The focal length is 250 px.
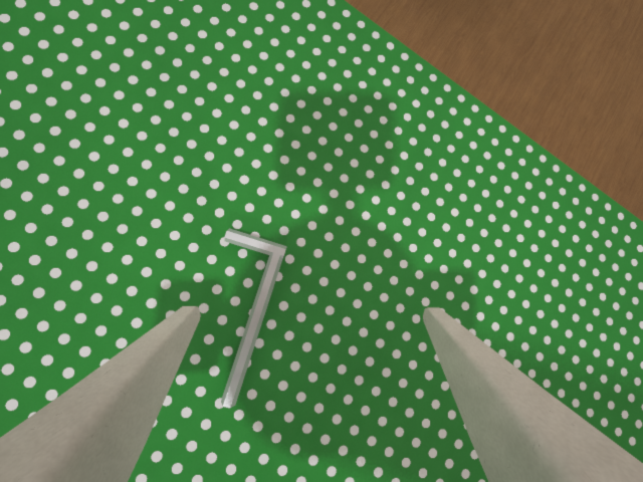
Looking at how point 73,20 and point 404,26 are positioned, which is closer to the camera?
point 73,20

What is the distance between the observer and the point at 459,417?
0.12 m

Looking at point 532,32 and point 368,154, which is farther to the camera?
point 532,32

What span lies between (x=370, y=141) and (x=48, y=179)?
13.9 cm

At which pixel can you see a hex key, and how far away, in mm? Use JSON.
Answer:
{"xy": [256, 309], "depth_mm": 105}

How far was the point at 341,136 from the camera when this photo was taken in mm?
123

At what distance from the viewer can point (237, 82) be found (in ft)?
0.39

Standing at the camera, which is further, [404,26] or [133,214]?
[404,26]

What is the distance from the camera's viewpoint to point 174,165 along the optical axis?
0.364 feet

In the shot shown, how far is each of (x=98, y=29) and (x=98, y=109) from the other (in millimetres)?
37

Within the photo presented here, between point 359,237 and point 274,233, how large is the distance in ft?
0.13

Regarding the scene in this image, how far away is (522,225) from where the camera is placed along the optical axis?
0.13 meters

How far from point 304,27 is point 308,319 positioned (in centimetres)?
14.1

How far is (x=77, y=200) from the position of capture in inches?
4.11

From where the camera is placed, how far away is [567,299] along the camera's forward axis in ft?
0.43

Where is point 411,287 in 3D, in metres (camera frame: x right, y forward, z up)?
(0.042, 0.120, -0.022)

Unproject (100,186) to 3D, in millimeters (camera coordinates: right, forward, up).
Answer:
(-92, 106, 23)

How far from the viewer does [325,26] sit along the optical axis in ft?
0.42
